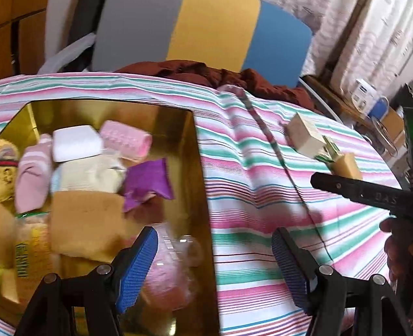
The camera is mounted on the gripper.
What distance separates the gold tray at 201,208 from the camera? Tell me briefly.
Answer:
The gold tray at 201,208 sits 180 millimeters from the camera.
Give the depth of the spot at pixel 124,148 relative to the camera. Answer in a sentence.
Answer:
The spot at pixel 124,148 has a depth from the camera of 223 millimeters.
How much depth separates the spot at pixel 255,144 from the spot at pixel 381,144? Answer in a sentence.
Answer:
In this image, the spot at pixel 381,144 is behind the spot at pixel 255,144 by roughly 1109 millimeters.
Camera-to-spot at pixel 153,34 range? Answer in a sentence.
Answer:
In this image, the depth of the spot at pixel 153,34 is roughly 740 millimeters.
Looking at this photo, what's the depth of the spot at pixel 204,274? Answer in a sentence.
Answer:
From the viewpoint of this photo, the spot at pixel 204,274 is 140 millimeters away.
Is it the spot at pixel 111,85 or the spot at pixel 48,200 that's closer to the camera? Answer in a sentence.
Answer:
Between the spot at pixel 111,85 and the spot at pixel 48,200, the one closer to the camera is the spot at pixel 48,200.
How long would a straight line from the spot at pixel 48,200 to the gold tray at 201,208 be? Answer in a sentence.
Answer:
The distance separating the spot at pixel 48,200 and the gold tray at 201,208 is roughly 169 millimeters.
